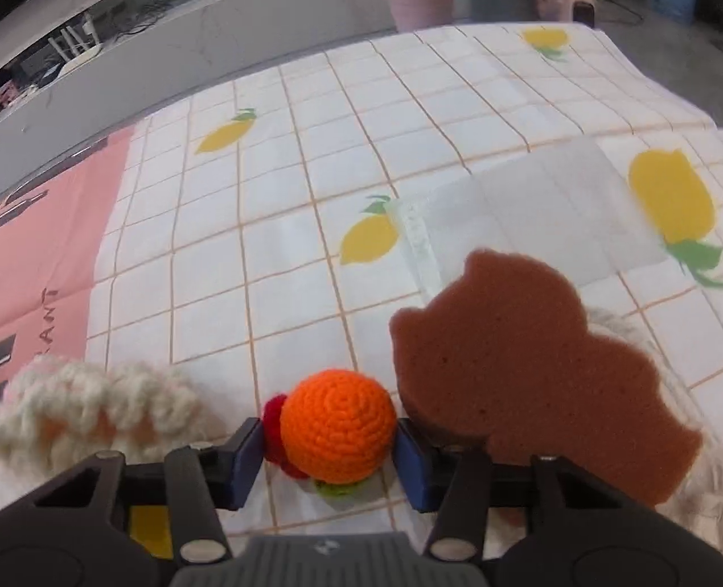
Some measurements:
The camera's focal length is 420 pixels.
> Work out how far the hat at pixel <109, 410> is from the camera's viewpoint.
about 139 mm
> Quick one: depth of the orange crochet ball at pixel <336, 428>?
about 118 mm
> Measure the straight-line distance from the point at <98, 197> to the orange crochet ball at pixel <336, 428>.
about 335 mm
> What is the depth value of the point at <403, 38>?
about 388 mm
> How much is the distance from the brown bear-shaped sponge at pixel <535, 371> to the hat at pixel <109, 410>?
about 157 mm
